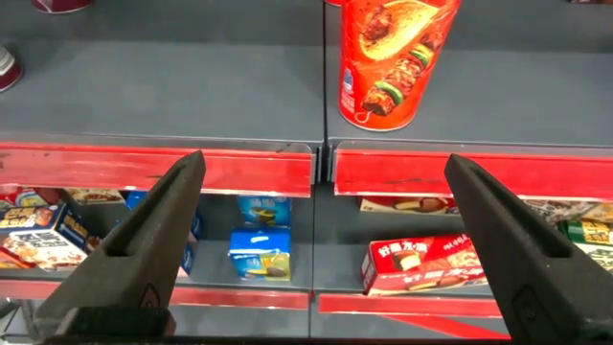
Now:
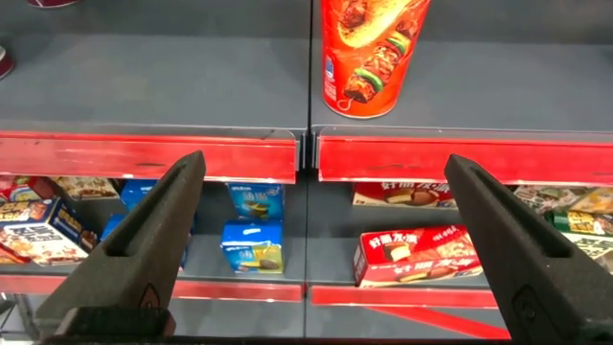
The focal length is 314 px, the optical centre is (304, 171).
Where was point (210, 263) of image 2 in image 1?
[217, 270]
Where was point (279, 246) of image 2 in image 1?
[287, 255]
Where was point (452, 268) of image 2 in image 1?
[462, 277]
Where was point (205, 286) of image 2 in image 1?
[212, 292]
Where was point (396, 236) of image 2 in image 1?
[405, 244]
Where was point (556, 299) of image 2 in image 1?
on the gripper
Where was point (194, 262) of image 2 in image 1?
[201, 269]
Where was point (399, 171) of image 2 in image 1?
[417, 185]
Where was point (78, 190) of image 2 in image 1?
[83, 194]
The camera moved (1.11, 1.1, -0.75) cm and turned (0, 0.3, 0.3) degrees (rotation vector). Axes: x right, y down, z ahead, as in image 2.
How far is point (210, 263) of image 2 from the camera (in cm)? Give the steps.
Match in image 1: (217, 270)
Lens distortion: small
Corrected for the turn = (217, 270) rotated by (0, -0.3, -0.3) degrees = (216, 271)
Shift in y = 271 - 263 = 8 px, too small to triangulate
Depth ~ 57.2 cm
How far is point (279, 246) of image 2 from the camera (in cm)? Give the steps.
Match in image 1: (287, 255)
Lens distortion: small
Corrected for the turn = (287, 255) rotated by (0, -0.3, -0.3) degrees = (286, 255)
Shift in y = 255 - 246 = 9 px, too small to triangulate
Depth ~ 47.4 cm
